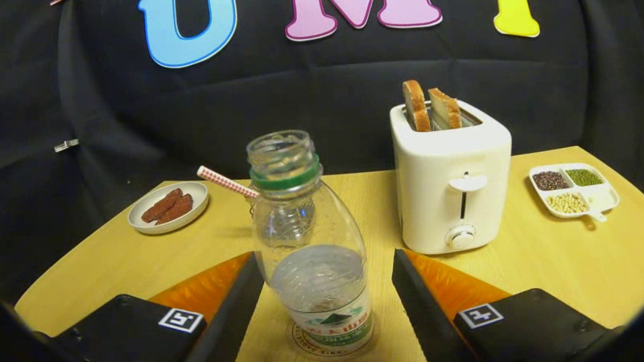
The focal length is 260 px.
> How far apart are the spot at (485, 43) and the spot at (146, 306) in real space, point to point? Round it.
Approximately 69 centimetres
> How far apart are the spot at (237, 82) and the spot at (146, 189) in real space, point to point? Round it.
Approximately 56 centimetres
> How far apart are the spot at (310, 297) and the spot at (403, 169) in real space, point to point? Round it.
Approximately 18 centimetres
